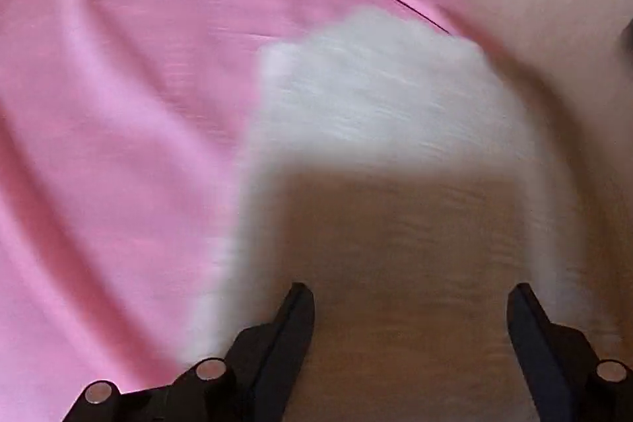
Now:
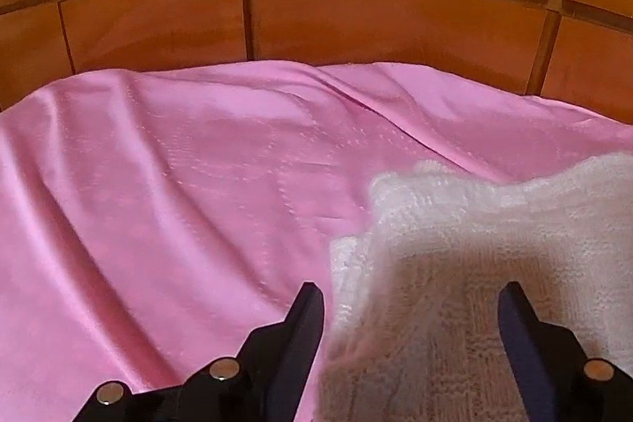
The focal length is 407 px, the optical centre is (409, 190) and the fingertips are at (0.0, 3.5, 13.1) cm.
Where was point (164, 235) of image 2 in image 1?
[74, 57]
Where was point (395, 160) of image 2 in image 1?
out of view
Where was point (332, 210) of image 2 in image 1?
[268, 28]
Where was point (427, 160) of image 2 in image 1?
out of view
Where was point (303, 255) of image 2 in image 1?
[230, 71]
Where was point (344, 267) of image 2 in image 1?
[274, 80]
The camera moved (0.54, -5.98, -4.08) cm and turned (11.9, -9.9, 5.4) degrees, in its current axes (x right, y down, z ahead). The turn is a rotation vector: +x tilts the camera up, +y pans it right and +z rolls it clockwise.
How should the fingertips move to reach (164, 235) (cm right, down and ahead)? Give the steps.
In image 1: (74, 57)
Lens distortion: too large to triangulate
Depth ~ 26.6 cm
Right of the camera ~ -18.5 cm
Down from the camera ~ 3.4 cm
Offset = (right, down, depth) - fingertips = (-18.5, 3.4, 26.6) - (0.0, 3.5, 13.1) = (-18.5, -0.1, 13.5) cm
Between the fingers? no
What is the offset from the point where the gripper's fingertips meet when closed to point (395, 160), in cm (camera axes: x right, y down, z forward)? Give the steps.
In image 1: out of view, so can't triangulate
Depth ~ 37.3 cm
Right of the camera = (x - centre x) * depth / focal length = (395 - 409) * 37.3 / 407 = -1.3 cm
Down from the camera = (y - centre y) * depth / focal length = (160 - 190) * 37.3 / 407 = -2.7 cm
Offset = (right, down, depth) - fingertips = (-1.3, -2.7, 37.3) - (0.0, 3.5, 13.1) = (-1.3, -6.2, 24.2) cm
Between the fingers? no
